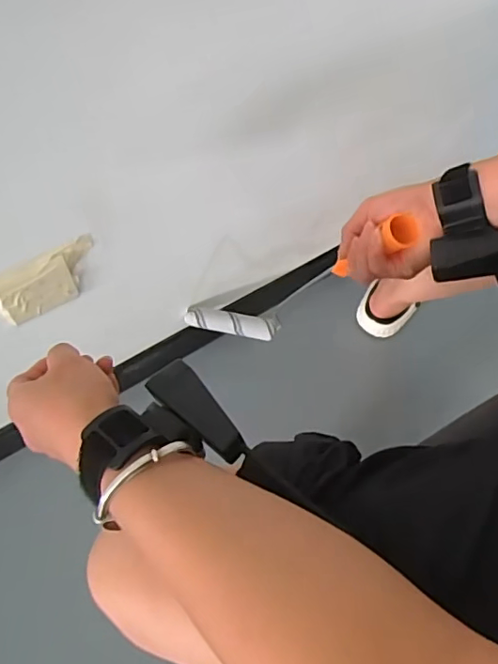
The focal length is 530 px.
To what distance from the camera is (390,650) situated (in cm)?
22.1

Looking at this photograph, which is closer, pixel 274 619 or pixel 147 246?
pixel 274 619

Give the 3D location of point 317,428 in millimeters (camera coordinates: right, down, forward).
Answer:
(130, 183, 1026)

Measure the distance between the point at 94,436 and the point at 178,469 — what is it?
0.168 ft

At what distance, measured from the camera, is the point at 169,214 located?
27.60 inches

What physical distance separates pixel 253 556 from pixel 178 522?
0.040 meters

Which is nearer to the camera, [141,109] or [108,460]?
[108,460]

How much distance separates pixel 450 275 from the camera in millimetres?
412

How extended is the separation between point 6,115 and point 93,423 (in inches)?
14.76

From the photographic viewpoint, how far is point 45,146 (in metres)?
0.555

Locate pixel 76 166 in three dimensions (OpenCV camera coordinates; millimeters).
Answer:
(-188, -181, 579)

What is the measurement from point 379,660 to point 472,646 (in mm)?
42

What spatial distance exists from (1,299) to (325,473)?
0.458 m

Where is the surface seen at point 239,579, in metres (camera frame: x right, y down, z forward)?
(-0.004, 0.110, 0.245)

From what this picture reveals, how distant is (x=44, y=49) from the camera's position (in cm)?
49.2

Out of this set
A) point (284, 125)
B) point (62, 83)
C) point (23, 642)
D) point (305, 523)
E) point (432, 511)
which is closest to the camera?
point (305, 523)

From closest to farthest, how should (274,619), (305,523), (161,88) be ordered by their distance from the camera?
(274,619) → (305,523) → (161,88)

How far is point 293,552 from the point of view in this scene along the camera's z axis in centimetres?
25.2

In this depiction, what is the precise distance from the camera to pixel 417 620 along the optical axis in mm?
234

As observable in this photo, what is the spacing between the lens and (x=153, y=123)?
595mm

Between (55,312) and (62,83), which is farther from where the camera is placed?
(55,312)

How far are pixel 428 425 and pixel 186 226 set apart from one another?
59.9cm

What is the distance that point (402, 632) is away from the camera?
226 mm
